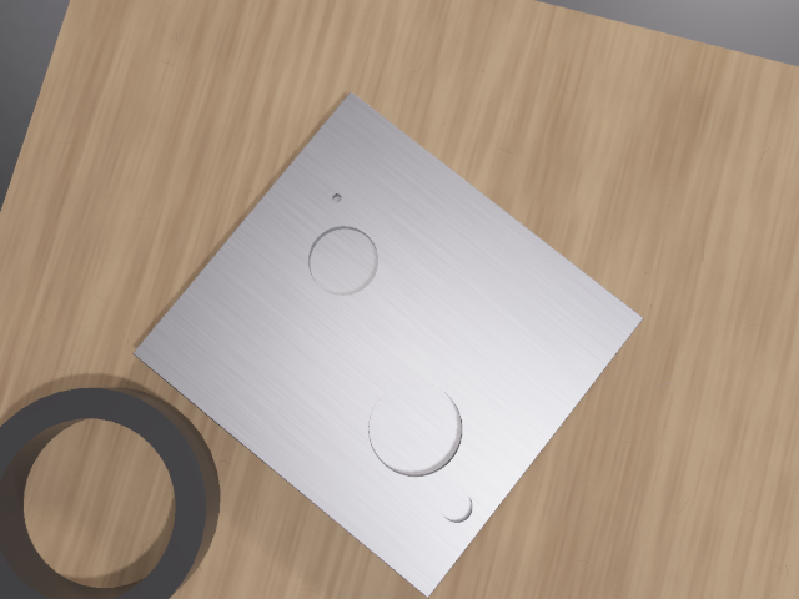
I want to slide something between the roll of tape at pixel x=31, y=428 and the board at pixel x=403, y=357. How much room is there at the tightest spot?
roughly 9 millimeters
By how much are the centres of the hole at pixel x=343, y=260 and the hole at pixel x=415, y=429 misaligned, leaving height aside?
roughly 80 millimeters
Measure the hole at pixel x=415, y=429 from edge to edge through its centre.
roughly 41 millimeters
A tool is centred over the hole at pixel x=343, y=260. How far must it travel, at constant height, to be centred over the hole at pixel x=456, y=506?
roughly 118 millimeters
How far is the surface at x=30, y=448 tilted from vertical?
roughly 1 deg
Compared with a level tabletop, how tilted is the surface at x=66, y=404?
roughly 0 deg
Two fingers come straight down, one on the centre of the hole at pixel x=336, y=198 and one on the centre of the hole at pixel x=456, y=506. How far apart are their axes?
roughly 145 millimeters
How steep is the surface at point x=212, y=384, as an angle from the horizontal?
roughly 0 deg
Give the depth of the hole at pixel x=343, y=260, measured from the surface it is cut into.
roughly 7 millimeters
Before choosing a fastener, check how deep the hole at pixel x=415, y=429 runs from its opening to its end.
roughly 7 millimeters
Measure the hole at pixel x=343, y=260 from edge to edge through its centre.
roughly 31 millimeters
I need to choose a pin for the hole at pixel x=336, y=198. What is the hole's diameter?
roughly 4 millimeters
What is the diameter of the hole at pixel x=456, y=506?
roughly 14 millimeters
